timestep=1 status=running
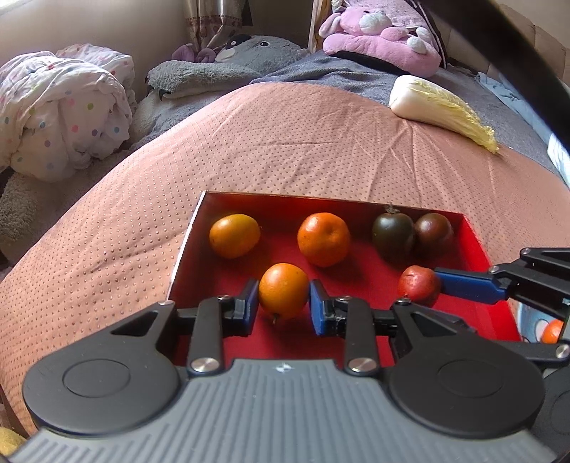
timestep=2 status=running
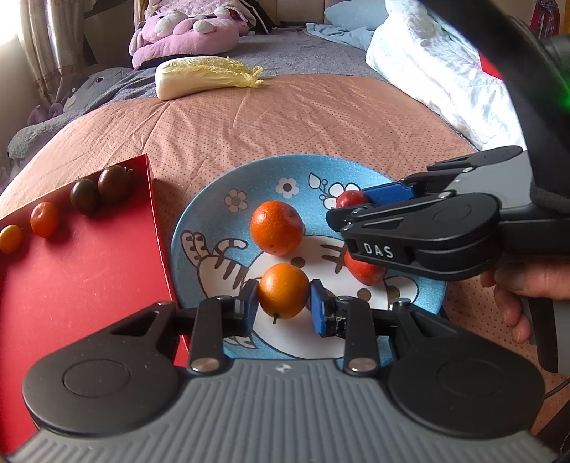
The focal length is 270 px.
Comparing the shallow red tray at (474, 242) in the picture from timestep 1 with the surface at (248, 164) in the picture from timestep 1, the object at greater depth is the surface at (248, 164) in the picture from timestep 1.
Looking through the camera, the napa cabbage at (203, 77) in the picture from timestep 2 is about 17 inches away.
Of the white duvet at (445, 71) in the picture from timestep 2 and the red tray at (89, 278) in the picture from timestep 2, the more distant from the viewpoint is the white duvet.
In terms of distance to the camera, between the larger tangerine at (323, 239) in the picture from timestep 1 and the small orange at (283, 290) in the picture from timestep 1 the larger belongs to the larger tangerine.
